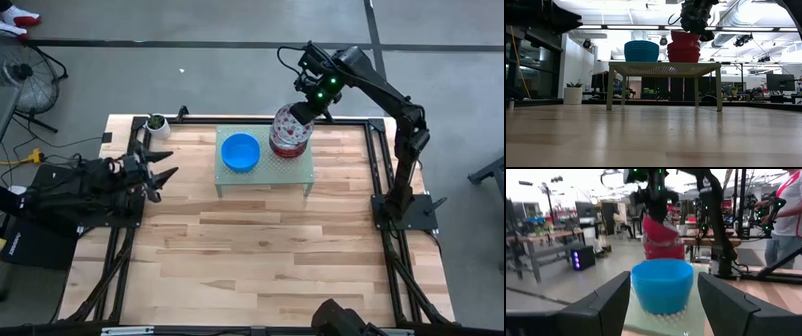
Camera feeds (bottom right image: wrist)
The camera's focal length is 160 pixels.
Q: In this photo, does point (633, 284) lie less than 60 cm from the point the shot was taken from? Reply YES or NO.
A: YES
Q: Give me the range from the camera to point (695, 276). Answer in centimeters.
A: Around 44.0 cm.
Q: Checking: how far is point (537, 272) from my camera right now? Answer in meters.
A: Around 3.146 m.
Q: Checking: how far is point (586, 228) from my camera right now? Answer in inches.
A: Somewhere near 182.8 in.
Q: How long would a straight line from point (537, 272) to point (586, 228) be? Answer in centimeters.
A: My estimate is 190.3 cm.
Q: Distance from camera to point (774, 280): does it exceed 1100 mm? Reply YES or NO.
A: NO
